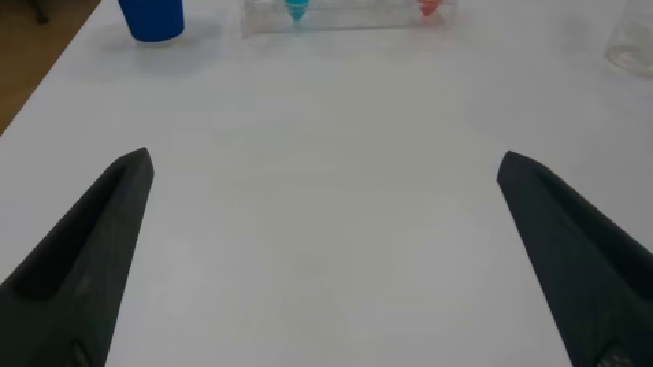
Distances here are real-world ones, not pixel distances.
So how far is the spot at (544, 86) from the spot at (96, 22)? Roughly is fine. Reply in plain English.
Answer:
distance from the spot at (544, 86) to the spot at (96, 22) is roughly 50cm
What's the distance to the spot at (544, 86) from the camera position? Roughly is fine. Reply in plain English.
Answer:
The distance between the camera and the spot at (544, 86) comes out to 43cm.
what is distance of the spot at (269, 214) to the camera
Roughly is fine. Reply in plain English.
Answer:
Along the camera's viewing axis, the spot at (269, 214) is 30cm out.
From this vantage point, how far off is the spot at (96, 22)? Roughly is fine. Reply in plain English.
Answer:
The spot at (96, 22) lies at roughly 51cm from the camera.
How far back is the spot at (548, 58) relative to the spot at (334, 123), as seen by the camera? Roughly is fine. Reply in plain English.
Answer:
Subtracting the depth of the spot at (334, 123) from that of the spot at (548, 58) gives 9cm.
